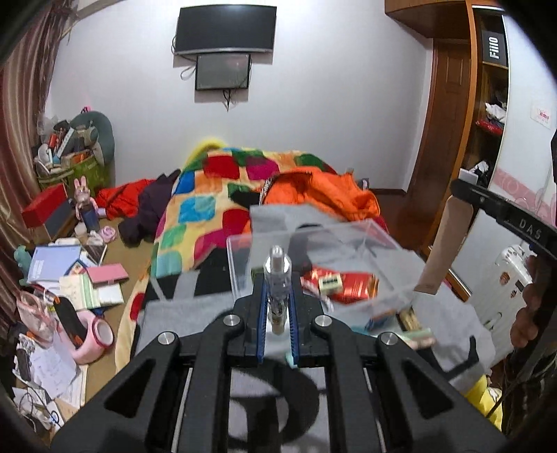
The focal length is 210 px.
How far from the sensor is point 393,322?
26.7 centimetres

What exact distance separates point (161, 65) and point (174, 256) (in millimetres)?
1535

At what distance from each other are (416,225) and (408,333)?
6.631 feet

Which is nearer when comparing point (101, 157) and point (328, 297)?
point (328, 297)

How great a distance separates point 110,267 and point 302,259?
67.0cm

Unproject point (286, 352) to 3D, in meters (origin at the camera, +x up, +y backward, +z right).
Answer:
(-0.156, -0.230, 0.009)

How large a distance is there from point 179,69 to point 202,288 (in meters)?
1.648

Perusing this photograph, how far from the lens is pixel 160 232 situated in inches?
24.55

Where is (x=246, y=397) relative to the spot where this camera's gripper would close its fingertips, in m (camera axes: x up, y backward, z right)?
(-0.153, -0.045, -0.035)

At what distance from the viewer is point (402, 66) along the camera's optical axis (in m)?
1.428

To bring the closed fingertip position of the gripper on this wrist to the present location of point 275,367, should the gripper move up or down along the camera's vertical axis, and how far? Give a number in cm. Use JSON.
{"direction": "down", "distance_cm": 13.3}

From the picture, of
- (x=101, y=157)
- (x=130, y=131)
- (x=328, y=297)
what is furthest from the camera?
(x=130, y=131)

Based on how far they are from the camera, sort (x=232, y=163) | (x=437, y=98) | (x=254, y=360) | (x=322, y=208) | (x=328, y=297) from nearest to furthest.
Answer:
(x=254, y=360)
(x=328, y=297)
(x=322, y=208)
(x=232, y=163)
(x=437, y=98)

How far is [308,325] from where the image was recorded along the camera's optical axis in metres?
0.078

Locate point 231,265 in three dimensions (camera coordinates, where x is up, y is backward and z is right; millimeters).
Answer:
(-51, -263, -60)

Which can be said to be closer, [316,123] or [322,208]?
[322,208]

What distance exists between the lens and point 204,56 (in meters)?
1.111

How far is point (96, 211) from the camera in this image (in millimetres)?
809

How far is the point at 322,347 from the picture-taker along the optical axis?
68 mm

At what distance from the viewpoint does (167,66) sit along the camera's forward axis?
111.6 cm

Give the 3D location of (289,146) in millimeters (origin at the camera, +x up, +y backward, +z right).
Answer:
(677, -1772, 95)

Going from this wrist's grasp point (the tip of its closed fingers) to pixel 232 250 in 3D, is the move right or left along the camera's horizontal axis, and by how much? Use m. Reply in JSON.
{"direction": "left", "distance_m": 0.070}

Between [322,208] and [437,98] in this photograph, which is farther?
[437,98]

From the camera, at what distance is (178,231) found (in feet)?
1.932

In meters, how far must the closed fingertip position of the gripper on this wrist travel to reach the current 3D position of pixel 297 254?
0.229

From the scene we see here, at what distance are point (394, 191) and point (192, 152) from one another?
2.260m

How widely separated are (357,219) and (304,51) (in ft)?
5.065
